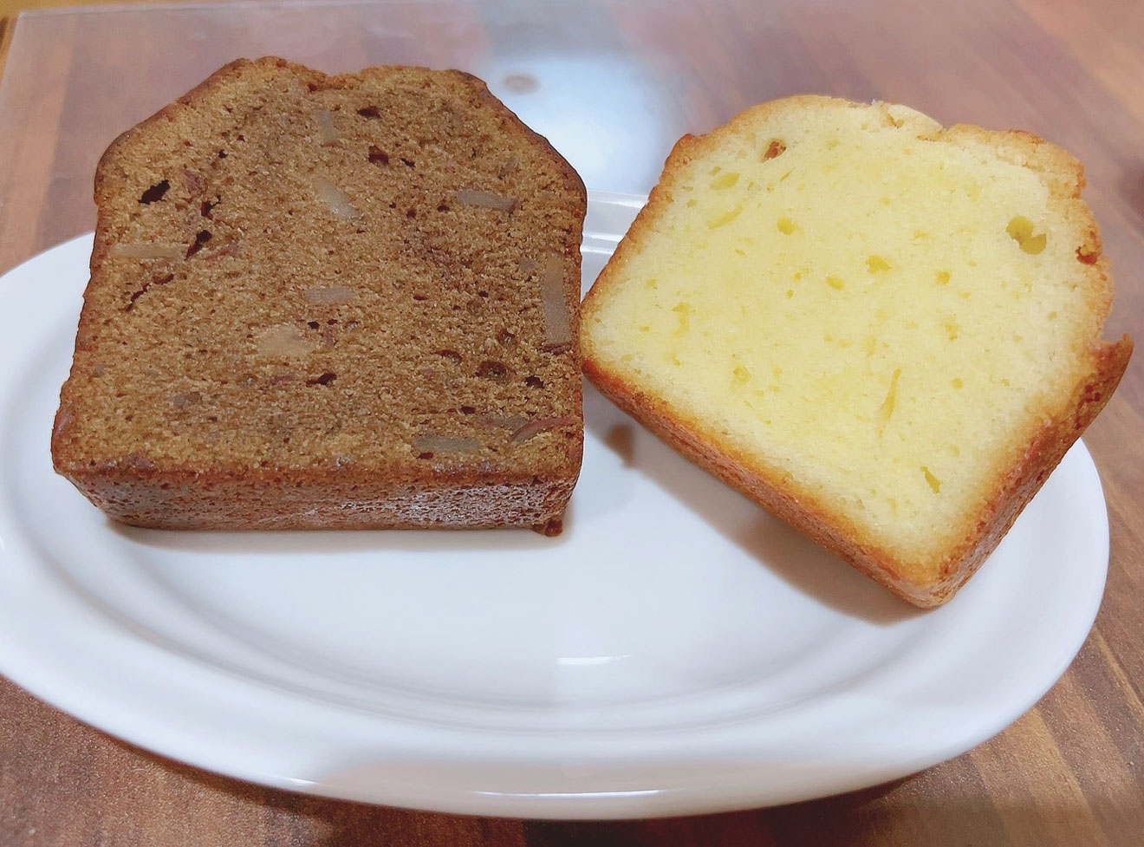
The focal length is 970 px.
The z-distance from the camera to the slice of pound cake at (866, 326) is 14cm.
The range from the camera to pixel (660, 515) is 15cm.
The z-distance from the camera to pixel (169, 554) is 14cm.
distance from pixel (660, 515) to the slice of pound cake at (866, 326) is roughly 4cm
